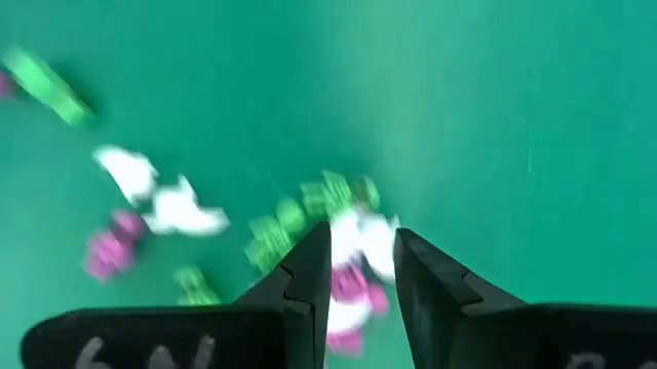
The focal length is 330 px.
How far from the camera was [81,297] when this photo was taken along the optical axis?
17.5cm

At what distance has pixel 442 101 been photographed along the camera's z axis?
0.173 meters

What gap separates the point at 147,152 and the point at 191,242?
0.052m

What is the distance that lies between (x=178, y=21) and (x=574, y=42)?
8.10 inches

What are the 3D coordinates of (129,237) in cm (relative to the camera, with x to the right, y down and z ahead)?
(-10.5, 2.7, 17.1)

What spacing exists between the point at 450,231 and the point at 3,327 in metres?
0.242

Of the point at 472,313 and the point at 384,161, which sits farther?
the point at 384,161

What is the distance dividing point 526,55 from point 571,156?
0.058 m

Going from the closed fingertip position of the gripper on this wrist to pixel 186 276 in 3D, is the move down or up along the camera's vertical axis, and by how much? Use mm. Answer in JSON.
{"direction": "down", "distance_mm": 29}

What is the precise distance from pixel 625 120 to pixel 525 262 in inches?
3.62

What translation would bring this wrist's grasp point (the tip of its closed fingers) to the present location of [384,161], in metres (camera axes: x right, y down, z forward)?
(0.017, -0.031, 0.065)

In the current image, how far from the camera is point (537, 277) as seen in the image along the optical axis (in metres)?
0.177

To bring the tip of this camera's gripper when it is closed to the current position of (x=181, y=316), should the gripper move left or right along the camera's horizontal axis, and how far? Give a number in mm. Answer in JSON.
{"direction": "left", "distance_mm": 27}

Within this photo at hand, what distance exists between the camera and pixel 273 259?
17.0 cm

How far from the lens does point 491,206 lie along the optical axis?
0.575ft

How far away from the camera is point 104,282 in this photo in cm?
17.4

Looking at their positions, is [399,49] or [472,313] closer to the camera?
[472,313]

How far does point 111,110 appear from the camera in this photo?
17.0 cm

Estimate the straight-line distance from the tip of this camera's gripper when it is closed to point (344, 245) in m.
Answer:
0.061

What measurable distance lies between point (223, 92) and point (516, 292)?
0.187 m

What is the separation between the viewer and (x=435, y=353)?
0.075m

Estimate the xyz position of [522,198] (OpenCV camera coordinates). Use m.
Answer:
(0.101, 0.007, 0.175)

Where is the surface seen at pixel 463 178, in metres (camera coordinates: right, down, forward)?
(0.069, -0.003, 0.175)

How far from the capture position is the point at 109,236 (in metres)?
0.171
